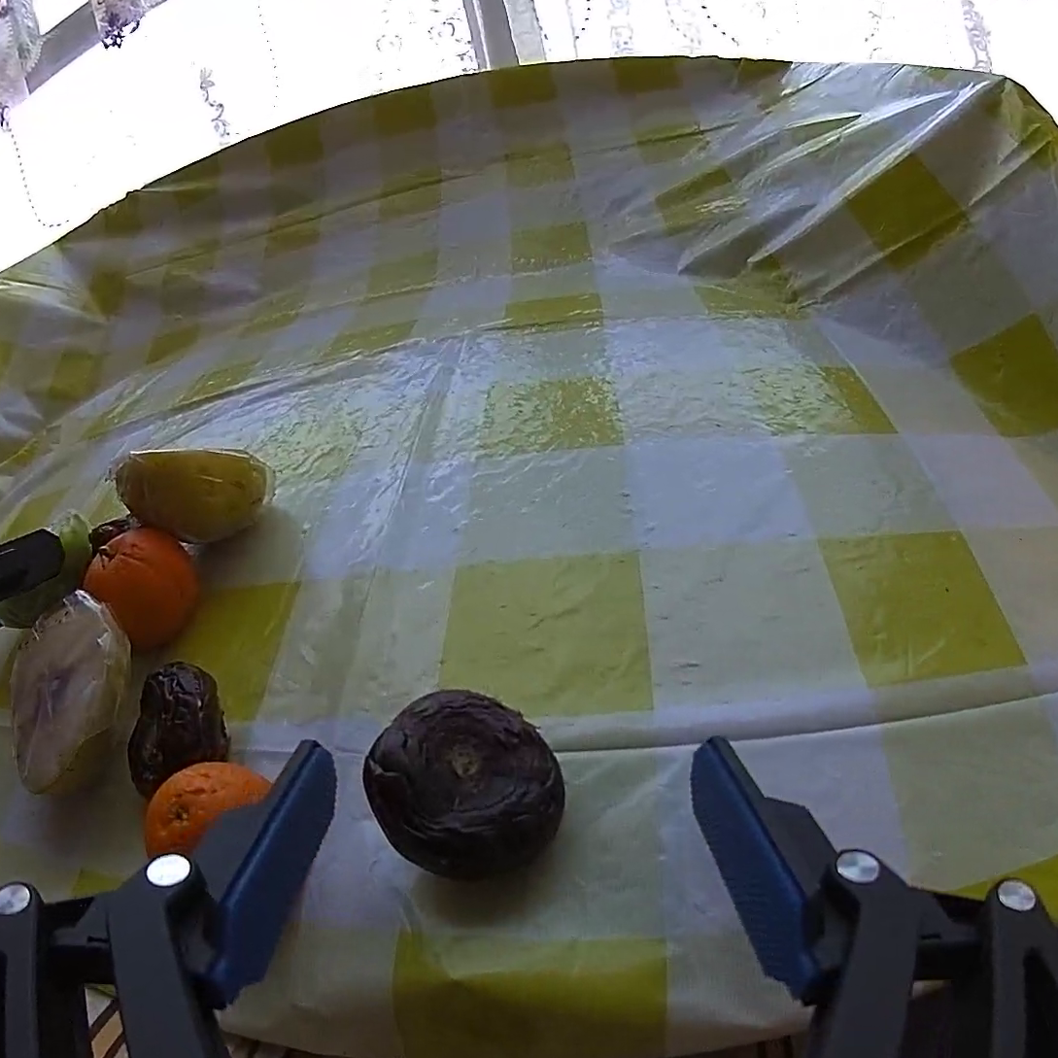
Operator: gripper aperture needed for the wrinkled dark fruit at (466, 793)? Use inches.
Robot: To fit around the wrinkled dark fruit at (466, 793), the fingers should spread 1.6 in.
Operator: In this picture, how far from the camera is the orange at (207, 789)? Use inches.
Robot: The orange at (207, 789) lies at roughly 4.5 in from the camera.
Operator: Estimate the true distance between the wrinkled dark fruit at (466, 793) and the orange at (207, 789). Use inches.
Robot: The estimated distance from the orange at (207, 789) to the wrinkled dark fruit at (466, 793) is 2.3 in.
